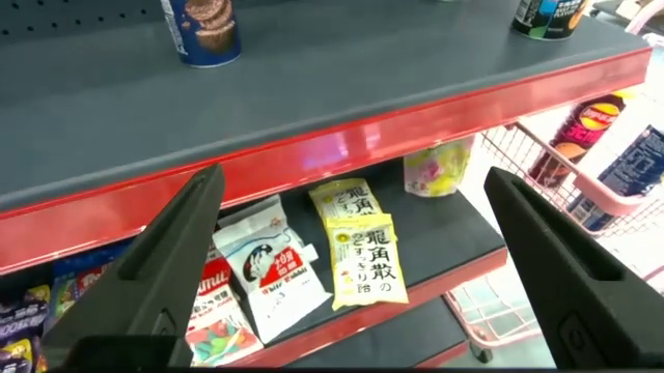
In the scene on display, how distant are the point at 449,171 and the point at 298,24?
46.0cm

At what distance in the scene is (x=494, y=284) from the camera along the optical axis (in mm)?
1196

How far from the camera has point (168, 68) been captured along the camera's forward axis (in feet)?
1.13

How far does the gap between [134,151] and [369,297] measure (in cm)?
44.9

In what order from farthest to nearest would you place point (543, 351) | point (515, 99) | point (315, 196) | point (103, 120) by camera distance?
point (543, 351) → point (315, 196) → point (515, 99) → point (103, 120)

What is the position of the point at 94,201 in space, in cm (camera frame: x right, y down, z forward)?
(-16.5, 0.6, 23.6)

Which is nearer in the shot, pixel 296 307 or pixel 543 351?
pixel 296 307

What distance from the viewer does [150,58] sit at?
1.197ft

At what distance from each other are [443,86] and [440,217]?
0.47 meters

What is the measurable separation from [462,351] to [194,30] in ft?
3.29

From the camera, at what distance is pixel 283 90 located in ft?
1.00

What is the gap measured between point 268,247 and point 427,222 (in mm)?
337

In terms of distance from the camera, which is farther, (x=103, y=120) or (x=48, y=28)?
(x=48, y=28)

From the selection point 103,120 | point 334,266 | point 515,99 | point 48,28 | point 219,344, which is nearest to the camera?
point 103,120

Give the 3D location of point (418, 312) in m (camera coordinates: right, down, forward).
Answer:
(0.250, 0.344, 0.985)

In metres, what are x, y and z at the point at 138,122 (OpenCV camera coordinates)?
(-0.159, -0.058, 0.279)

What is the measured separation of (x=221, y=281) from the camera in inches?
22.77

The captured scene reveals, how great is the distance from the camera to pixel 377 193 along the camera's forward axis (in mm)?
774

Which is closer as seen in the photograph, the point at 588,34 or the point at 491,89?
the point at 491,89

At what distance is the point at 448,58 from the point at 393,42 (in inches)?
2.61

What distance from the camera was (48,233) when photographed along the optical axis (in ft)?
0.76

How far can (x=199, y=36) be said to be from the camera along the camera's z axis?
12.91 inches

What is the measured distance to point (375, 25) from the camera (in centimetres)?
41.5
